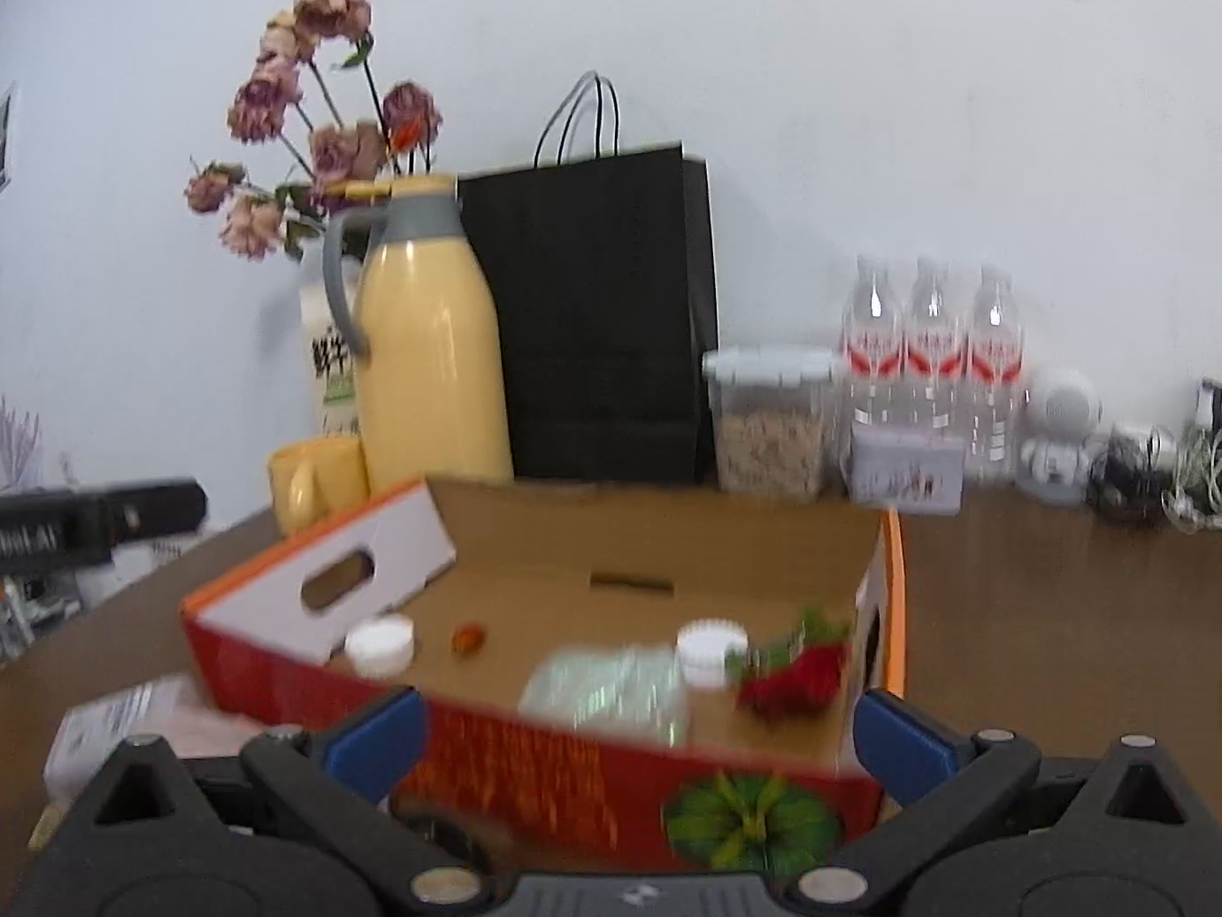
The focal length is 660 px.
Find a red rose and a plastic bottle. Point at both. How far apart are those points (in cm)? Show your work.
Red rose: at (797, 678), depth ~ 28.3 cm
Plastic bottle: at (611, 687), depth ~ 24.6 cm
Difference in the image plane ~ 8.1 cm
Depth difference = 28.3 - 24.6 = 3.7 cm
Distance = sqrt(difference in the image plane**2 + depth difference**2) = sqrt(8.1**2 + 3.7**2) = 8.9 cm
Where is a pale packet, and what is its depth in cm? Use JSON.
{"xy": [134, 718], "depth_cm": 23.5}
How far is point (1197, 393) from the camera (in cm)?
52.3
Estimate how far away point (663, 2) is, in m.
0.548
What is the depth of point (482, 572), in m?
0.476
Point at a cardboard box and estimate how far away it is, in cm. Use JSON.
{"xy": [554, 749], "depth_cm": 20.6}
